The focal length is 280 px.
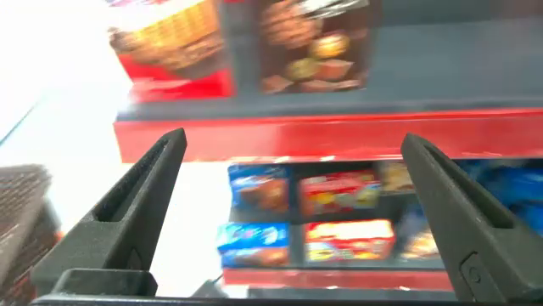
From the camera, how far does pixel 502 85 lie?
0.224 m

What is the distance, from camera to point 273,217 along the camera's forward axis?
22.42 inches

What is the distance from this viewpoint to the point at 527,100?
21.0cm

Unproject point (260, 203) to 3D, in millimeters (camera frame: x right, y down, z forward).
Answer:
(-22, 97, 573)

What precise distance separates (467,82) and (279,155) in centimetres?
16.8

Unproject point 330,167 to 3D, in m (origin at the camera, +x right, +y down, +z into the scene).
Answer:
(0.117, 0.022, 0.549)

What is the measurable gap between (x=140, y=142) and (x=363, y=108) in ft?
0.597

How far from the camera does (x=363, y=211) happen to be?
55.5cm

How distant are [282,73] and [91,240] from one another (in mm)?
175

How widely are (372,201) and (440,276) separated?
6.75 inches

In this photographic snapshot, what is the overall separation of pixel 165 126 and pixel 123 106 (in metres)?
0.044

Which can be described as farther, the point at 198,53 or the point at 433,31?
the point at 433,31

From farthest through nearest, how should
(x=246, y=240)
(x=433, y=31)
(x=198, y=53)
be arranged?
(x=246, y=240)
(x=433, y=31)
(x=198, y=53)

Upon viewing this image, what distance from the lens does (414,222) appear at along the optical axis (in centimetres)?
41.9

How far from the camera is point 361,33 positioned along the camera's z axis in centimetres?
18.8

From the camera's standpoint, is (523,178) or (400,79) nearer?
(400,79)

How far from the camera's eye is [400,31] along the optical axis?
0.293m

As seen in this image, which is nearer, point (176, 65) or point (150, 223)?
point (150, 223)

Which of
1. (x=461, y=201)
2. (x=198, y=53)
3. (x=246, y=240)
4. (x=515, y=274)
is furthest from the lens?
(x=246, y=240)

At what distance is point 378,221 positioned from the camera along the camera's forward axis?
1.499 ft

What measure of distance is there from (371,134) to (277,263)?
342 mm

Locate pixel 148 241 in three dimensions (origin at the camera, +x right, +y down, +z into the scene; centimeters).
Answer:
(-4.0, 2.8, 9.0)

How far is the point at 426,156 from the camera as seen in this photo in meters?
0.106
